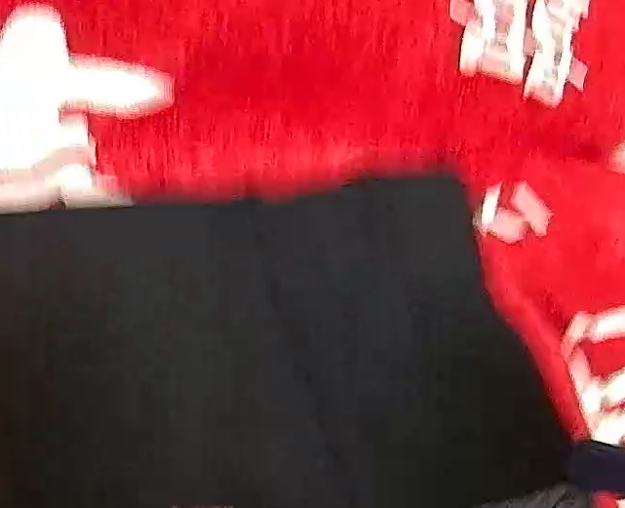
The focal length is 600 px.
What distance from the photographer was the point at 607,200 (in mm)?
689

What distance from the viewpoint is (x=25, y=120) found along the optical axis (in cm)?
32.5

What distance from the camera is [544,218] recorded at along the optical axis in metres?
0.571

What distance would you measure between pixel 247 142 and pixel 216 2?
0.106 m

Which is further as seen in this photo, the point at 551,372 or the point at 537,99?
the point at 537,99

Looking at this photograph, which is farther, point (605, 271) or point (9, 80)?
point (605, 271)

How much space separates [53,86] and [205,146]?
11.0 cm

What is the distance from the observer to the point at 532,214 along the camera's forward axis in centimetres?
57.2

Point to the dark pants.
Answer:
(190,382)

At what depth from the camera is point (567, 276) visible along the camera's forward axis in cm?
51.4

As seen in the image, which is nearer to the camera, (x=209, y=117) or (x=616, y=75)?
(x=209, y=117)

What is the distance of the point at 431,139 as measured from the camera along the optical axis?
544 mm

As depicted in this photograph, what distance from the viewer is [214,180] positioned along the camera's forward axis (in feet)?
1.223

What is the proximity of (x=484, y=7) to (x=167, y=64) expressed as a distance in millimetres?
324

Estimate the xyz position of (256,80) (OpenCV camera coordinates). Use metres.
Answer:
(-0.034, -0.120, 0.402)

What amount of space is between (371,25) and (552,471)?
0.339 metres

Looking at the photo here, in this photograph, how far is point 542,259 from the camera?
519mm

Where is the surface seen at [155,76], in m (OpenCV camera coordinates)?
(-0.092, -0.114, 0.357)
